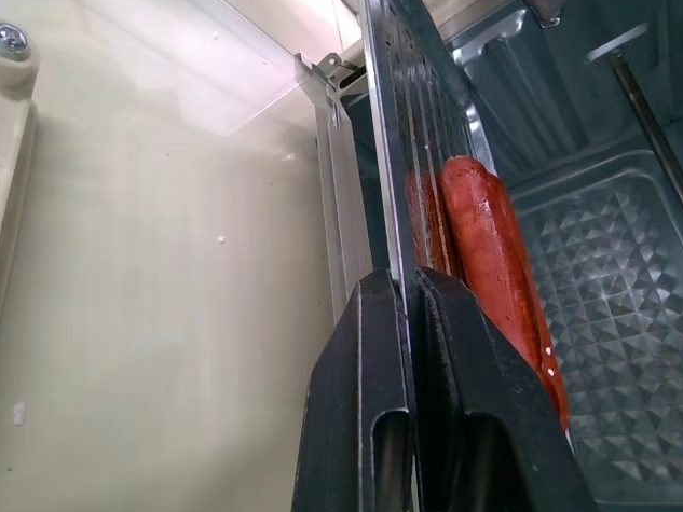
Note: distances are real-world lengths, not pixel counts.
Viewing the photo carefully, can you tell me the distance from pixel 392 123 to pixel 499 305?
0.06m

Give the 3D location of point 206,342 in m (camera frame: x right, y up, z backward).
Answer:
(-0.053, -0.034, -0.166)

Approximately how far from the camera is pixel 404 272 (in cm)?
8.5

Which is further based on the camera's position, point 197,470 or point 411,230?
point 197,470

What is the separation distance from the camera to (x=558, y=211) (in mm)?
283

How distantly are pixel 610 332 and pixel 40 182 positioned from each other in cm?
28.0

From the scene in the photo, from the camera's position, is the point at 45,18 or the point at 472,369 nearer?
the point at 472,369

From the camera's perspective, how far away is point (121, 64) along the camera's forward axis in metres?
0.18

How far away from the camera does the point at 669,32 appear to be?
0.642 feet

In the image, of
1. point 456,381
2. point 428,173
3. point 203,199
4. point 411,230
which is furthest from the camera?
point 203,199

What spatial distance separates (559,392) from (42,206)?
0.527 ft

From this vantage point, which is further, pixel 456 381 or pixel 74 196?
pixel 74 196

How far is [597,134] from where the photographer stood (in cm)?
27.7

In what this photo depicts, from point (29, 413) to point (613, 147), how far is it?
0.32 m

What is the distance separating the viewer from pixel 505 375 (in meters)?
0.06

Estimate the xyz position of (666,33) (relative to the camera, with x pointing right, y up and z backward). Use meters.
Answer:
(0.150, 0.103, -0.197)

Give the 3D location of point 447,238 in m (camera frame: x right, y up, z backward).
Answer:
(0.032, 0.005, -0.130)

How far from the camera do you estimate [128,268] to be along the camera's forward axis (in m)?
0.15

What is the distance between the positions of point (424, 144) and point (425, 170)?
12 millimetres

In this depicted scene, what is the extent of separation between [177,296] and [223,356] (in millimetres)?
30

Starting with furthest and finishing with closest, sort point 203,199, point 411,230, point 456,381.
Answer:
point 203,199
point 411,230
point 456,381

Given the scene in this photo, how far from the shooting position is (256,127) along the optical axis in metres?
0.24

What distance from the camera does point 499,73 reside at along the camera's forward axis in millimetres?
225
